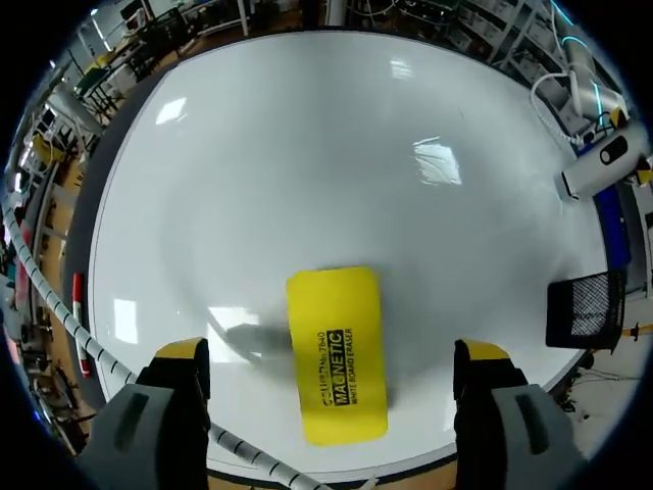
- what depth is pixel x=357, y=427 at
Tell me briefly.
- The depth of pixel x=357, y=427 is 9.2cm.
- what depth is pixel x=256, y=339 at
Tell me briefly.
- The depth of pixel x=256, y=339 is 12.6cm.
- what depth is pixel x=250, y=236 at
Tell me briefly.
- The depth of pixel x=250, y=236 is 14.1cm.
- what depth is pixel x=330, y=265 at
Tell me briefly.
- The depth of pixel x=330, y=265 is 13.8cm.
